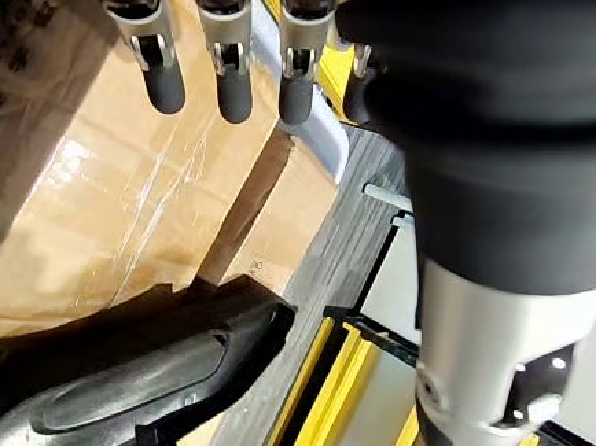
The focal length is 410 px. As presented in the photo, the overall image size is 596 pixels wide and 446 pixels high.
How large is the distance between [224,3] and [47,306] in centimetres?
19.8

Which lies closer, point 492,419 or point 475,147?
point 475,147

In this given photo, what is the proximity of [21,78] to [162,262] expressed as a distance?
0.142m

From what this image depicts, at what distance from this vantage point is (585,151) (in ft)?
0.185

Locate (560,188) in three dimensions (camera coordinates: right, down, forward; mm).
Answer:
(37, -5, 60)

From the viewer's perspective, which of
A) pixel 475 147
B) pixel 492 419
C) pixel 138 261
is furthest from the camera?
pixel 138 261

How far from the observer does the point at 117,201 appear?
240 millimetres

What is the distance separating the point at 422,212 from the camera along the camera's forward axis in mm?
77

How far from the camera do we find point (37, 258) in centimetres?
21.3

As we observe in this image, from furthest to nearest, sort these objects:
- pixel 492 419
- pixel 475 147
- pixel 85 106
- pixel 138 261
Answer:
pixel 138 261, pixel 85 106, pixel 492 419, pixel 475 147

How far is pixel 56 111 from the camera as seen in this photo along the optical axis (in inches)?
7.85

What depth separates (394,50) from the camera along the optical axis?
0.064 metres

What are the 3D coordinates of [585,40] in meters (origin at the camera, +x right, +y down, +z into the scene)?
(0.034, -0.021, 0.049)

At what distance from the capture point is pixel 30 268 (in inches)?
8.33

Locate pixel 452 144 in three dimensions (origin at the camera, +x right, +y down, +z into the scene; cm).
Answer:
(2.3, -1.2, 6.3)

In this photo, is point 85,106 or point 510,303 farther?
point 85,106

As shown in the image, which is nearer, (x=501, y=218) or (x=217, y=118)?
(x=501, y=218)

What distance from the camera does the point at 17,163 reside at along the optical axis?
7.87 inches

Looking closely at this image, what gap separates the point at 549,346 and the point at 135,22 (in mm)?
129

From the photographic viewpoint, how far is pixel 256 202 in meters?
0.369

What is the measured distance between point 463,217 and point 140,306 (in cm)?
27.1

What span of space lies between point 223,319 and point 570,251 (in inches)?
11.73
